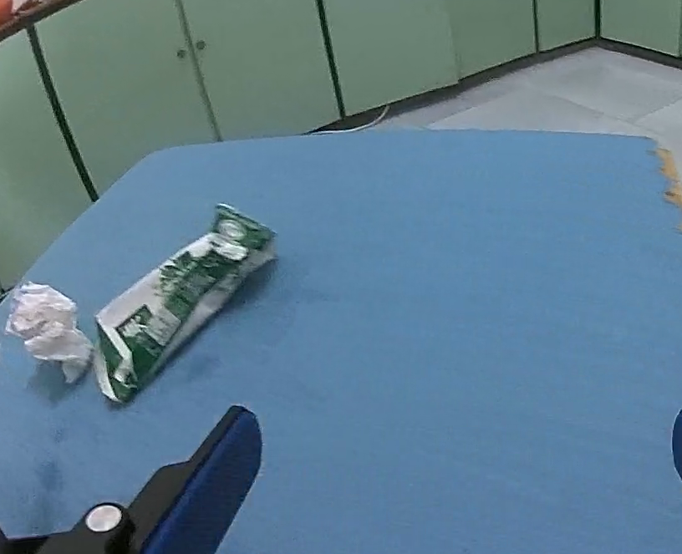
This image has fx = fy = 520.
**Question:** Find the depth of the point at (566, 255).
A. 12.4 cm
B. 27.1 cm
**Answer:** B

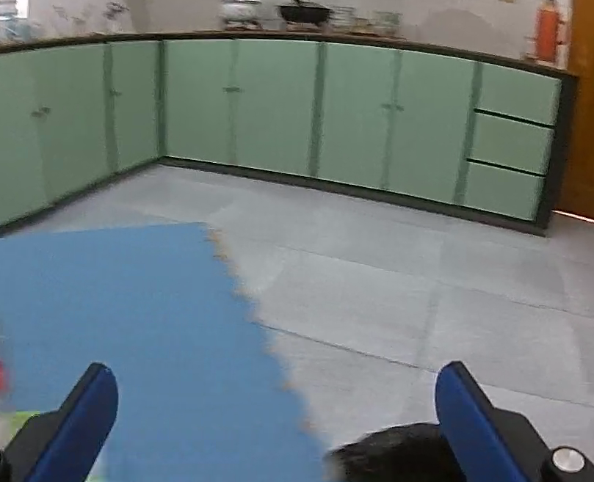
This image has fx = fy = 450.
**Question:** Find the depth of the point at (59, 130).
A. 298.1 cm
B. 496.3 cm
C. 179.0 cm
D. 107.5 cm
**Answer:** C

